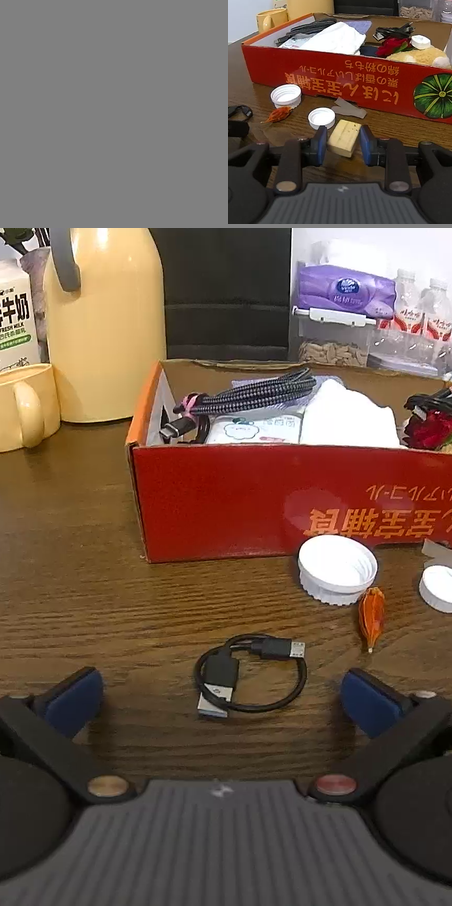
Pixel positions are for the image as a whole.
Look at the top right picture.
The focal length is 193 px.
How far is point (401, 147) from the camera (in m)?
0.085
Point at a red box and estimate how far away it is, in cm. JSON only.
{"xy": [395, 84], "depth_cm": 19.9}
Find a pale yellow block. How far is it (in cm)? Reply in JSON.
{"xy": [344, 137], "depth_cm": 14.3}
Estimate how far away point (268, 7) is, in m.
0.845
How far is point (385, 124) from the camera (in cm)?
20.9
